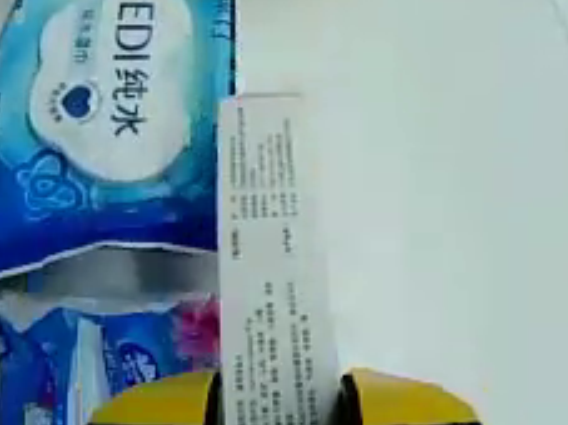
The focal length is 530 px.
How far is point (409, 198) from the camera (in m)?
0.274
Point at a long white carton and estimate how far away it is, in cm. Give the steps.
Pixel: (273, 278)
Opposite edges: (221, 306), (328, 301)
Apparent span = sqrt((328 - 221)^2 + (306 - 301)^2) = 107 px
Physical span: about 2.6 cm
Distance from the camera = focal length * physical span / apparent span = 530 * 2.6 / 107 = 12.9 cm
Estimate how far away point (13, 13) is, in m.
0.244
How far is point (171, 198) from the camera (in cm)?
21.1
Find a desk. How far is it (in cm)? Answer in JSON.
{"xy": [484, 153], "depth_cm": 29.4}
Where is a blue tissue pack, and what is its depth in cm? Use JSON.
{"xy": [103, 116], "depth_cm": 22.2}
